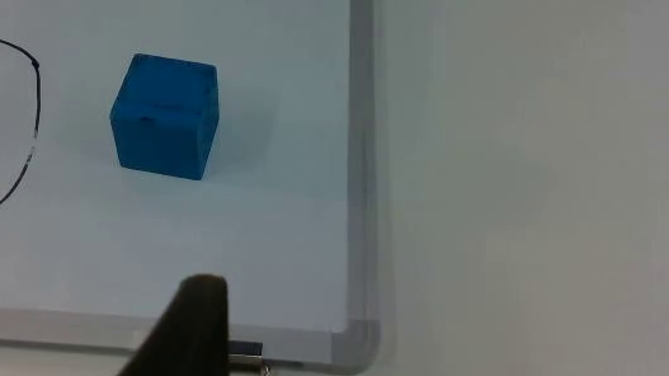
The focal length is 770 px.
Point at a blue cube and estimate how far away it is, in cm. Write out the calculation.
Position in the image: (165, 112)
Endpoints: (155, 171), (174, 60)
Apparent size = sqrt((174 - 155)**2 + (171 - 60)**2) = 113 px
Actual size ~ 6.7 cm
Distance from the camera = focal length * actual size / apparent size = 770 * 6.7 / 113 = 45.7 cm
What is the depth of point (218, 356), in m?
0.099
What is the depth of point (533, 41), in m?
0.542
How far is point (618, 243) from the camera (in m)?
0.438
